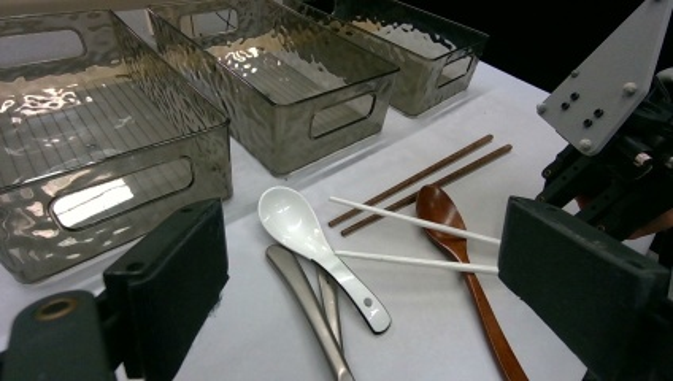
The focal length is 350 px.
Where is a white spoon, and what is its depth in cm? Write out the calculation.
Position in the image: (288, 218)
Edges: (264, 192), (389, 318)
Apparent span = √((389 - 264)² + (318 - 192)²) = 177 px
Physical span ≈ 13.2 cm
Depth = focal length × physical span / apparent span = 350 × 13.2 / 177 = 26.1 cm
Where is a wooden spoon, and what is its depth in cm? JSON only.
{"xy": [435, 208], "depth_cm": 29.3}
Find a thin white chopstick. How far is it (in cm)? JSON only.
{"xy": [469, 267], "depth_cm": 25.6}
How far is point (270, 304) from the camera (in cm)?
23.2
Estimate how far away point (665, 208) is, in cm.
20.4
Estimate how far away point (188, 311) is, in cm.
7.5
